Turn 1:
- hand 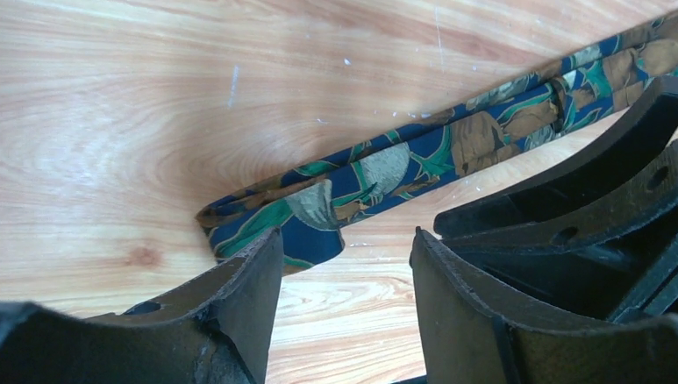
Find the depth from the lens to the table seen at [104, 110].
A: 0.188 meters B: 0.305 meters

A

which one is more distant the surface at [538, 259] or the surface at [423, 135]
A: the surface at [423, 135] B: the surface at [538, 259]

A

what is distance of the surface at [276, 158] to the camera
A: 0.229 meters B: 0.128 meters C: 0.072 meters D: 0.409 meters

A

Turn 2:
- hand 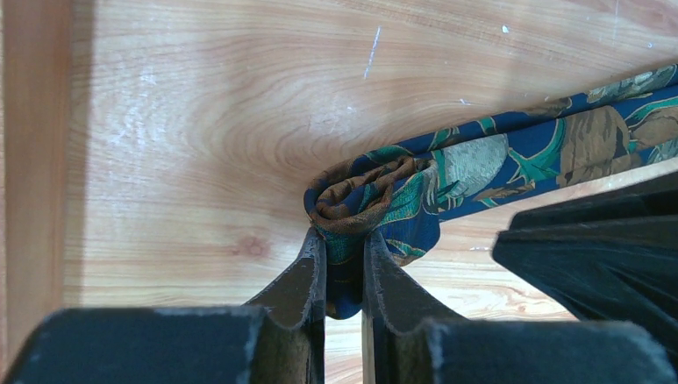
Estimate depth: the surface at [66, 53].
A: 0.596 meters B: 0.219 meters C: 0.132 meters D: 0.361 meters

C

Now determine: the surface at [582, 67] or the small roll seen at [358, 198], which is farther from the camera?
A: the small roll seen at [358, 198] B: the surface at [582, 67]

B

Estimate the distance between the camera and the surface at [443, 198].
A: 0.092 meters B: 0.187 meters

B

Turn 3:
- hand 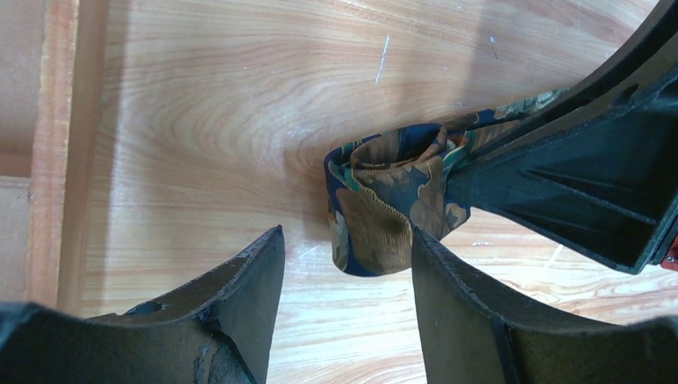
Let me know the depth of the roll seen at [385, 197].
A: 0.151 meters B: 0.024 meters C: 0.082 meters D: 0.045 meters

A

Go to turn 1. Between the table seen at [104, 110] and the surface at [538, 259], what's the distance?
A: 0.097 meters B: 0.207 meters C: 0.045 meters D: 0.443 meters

B

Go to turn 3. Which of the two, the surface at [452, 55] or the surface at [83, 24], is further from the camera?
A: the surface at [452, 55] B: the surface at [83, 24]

A

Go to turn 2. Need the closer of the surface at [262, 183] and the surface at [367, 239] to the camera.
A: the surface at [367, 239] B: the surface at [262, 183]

A

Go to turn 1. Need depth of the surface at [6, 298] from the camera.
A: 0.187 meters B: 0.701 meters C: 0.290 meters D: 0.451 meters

A

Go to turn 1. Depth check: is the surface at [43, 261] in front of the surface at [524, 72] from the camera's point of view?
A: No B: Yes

B

